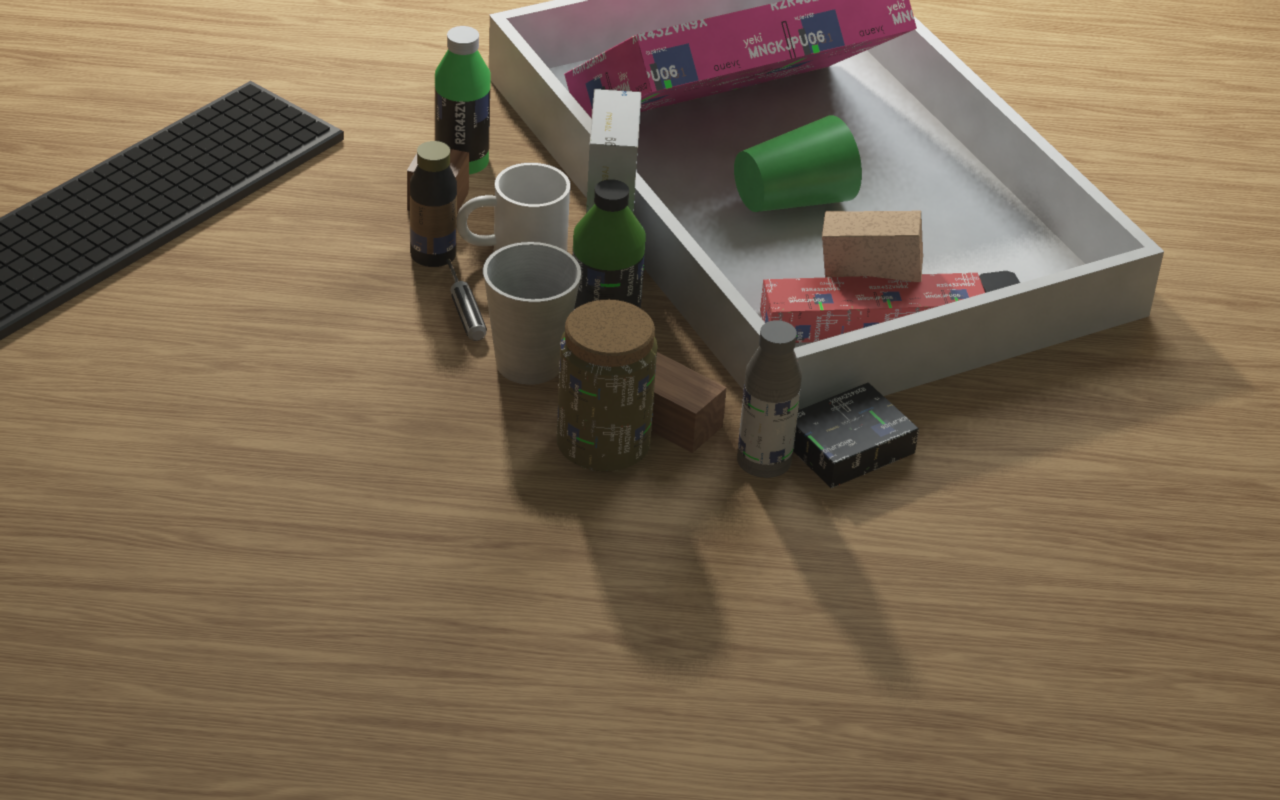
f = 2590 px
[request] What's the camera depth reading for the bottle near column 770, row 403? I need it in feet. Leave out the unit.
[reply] 7.1
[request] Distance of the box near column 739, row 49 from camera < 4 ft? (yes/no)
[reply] No
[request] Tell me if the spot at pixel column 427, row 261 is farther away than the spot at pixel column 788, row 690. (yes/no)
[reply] Yes
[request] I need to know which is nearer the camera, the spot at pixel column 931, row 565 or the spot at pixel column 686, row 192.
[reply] spot at pixel column 931, row 565
